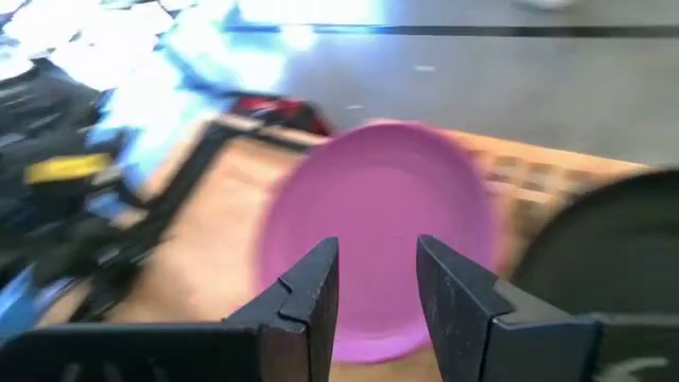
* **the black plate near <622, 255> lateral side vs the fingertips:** Right.
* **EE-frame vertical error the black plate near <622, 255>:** 57 millimetres down.
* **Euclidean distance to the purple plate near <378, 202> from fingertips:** 183 millimetres.
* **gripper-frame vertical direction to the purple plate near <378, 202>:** Down.
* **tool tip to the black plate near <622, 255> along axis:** 92 millimetres.
